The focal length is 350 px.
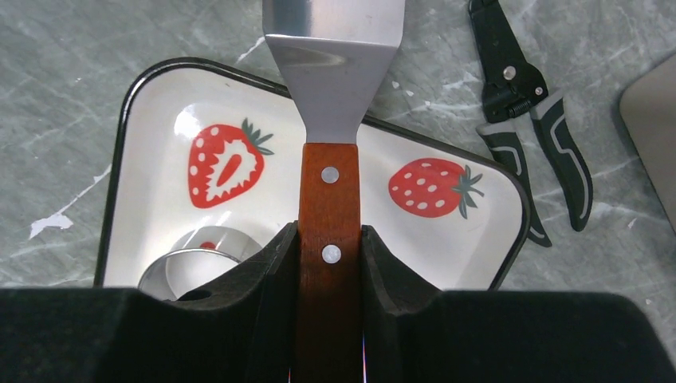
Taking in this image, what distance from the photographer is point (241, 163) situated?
222 millimetres

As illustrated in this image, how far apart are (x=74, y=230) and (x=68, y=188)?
0.030 m

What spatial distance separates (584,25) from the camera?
21.1 cm

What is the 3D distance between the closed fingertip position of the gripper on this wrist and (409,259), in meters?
0.119

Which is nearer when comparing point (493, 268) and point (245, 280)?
point (245, 280)

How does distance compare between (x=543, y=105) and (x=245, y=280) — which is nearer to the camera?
(x=245, y=280)

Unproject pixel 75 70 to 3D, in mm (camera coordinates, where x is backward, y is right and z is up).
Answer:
(-203, -160, 71)

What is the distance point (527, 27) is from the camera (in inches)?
8.25

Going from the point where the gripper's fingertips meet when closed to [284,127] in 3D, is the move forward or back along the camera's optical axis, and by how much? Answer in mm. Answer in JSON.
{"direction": "forward", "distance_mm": 67}

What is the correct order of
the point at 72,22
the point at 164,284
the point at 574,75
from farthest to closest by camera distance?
the point at 164,284 → the point at 574,75 → the point at 72,22

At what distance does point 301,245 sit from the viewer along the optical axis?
4.84 inches

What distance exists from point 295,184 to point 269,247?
0.117m

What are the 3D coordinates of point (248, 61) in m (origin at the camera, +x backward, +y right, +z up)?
(-0.207, -0.058, 0.077)

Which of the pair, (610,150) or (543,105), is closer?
(543,105)

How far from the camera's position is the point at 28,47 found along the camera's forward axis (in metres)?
0.199

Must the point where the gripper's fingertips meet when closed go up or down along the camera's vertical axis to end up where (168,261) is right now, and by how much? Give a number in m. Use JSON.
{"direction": "down", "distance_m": 0.031}

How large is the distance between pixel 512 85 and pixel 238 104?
169 millimetres

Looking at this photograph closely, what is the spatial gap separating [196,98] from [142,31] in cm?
4.8

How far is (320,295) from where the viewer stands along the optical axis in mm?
115

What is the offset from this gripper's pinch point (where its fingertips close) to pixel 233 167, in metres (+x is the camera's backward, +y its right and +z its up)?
(-0.073, -0.066, 0.033)

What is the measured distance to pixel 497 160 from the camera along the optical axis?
0.752ft

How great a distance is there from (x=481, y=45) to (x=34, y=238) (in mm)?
318

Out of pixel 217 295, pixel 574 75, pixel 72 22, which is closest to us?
pixel 217 295

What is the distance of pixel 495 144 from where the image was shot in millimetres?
223

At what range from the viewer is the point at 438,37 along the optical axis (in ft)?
0.684

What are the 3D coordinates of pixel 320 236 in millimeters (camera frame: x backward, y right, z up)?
(-124, -8, -17)
